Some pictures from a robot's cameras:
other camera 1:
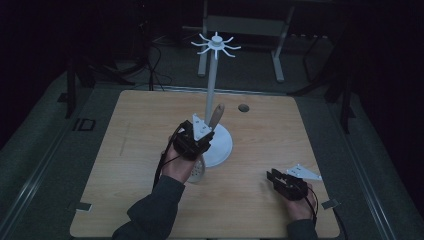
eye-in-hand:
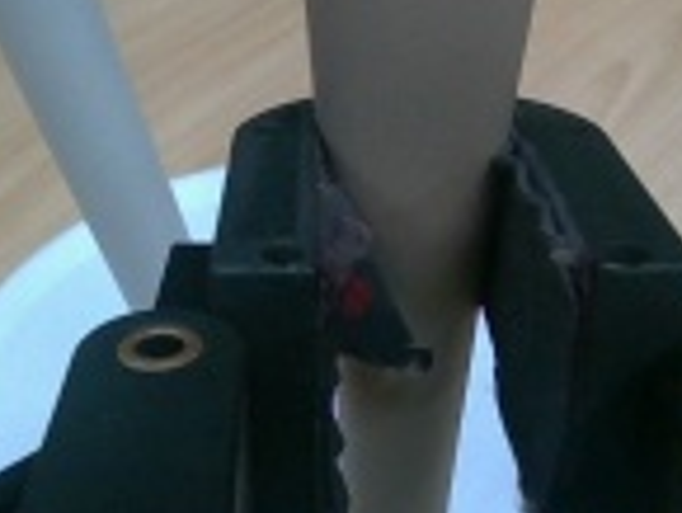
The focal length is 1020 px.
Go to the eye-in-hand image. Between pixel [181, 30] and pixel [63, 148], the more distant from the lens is pixel [181, 30].
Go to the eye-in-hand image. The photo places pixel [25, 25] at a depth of 17.7 cm.
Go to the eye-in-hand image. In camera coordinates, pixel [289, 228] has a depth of 8.2 cm.
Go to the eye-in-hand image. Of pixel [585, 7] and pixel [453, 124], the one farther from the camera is pixel [585, 7].
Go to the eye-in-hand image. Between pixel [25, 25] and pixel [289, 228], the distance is 11.5 cm.
